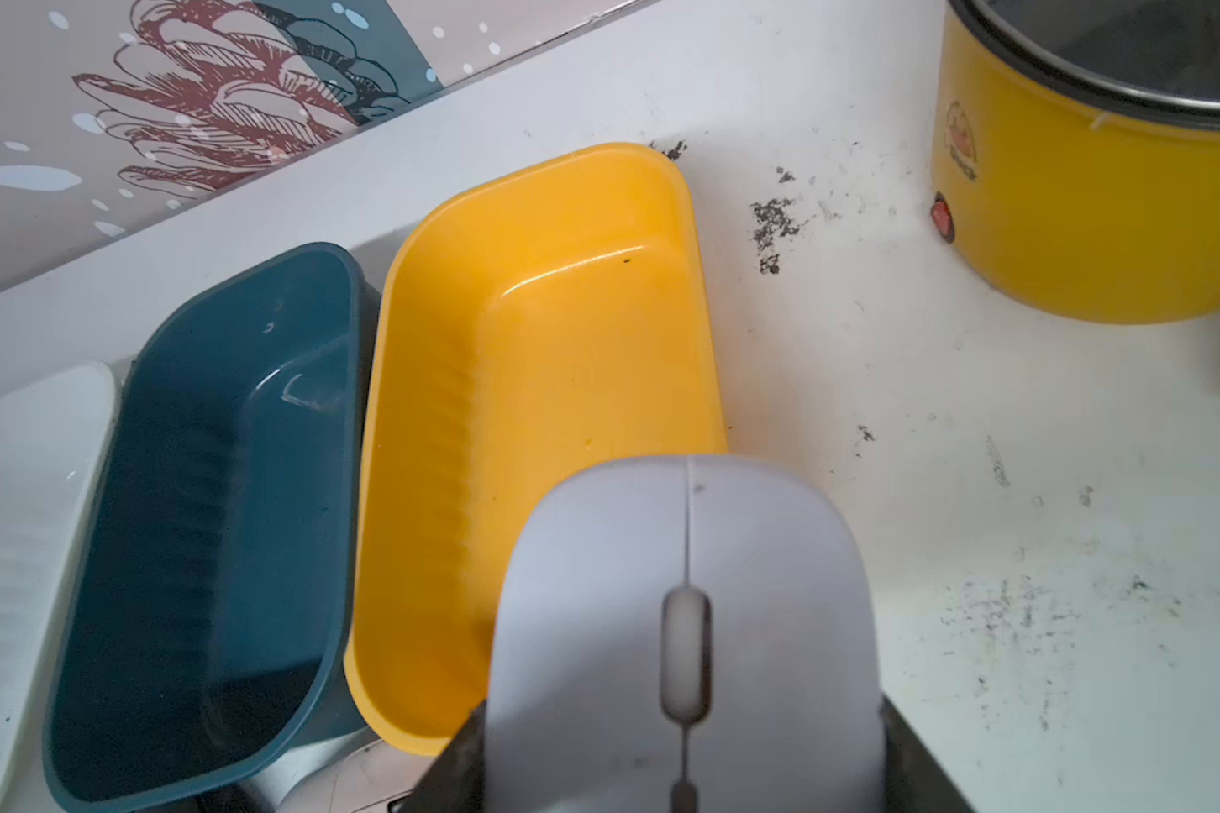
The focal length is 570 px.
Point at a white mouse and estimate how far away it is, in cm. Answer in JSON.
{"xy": [685, 732], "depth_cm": 7.4}
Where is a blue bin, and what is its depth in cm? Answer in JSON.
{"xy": [197, 679], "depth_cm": 30.6}
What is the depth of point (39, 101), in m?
0.45
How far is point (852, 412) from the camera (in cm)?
26.6
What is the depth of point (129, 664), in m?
0.28
